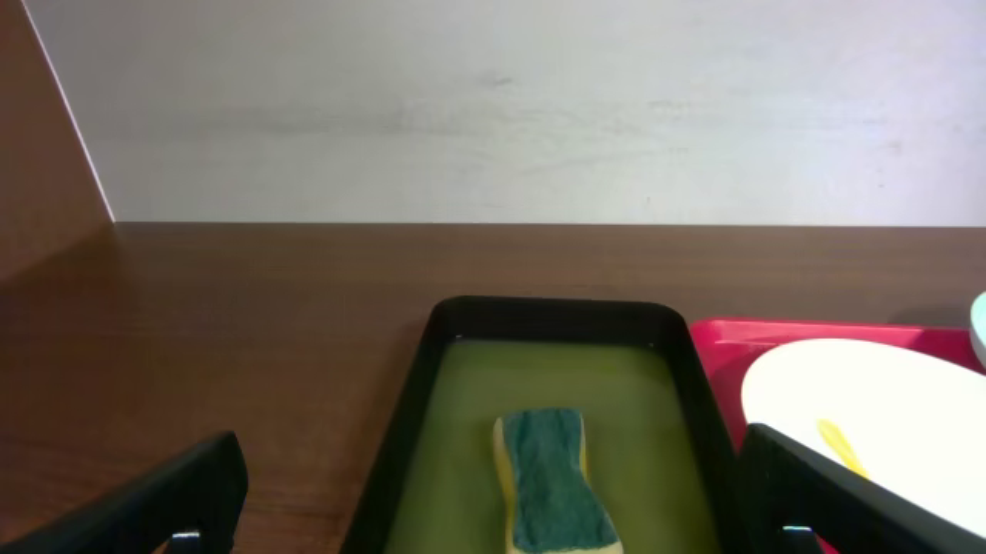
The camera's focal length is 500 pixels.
Which ways, and how much each, should the gripper shift so its fingertips land on the sponge at (552, 480)?
[A] left: 1.2 in, down: 5.4 in, forward: 4.5 in
[B] left: 1.2 in, up: 5.4 in, forward: 4.5 in
[C] right: 1.2 in, up: 5.4 in, forward: 4.5 in
[D] right: 1.2 in, down: 5.4 in, forward: 4.5 in
D
